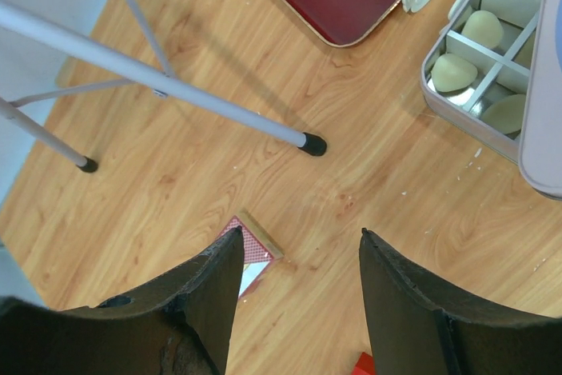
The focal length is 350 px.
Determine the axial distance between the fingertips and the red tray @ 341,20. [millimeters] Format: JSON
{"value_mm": 267}
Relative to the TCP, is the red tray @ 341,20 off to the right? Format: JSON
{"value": true}
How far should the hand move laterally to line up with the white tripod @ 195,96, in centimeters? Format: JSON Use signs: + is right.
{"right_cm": -8.1}
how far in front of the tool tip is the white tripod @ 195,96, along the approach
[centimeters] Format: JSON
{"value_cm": 13.9}
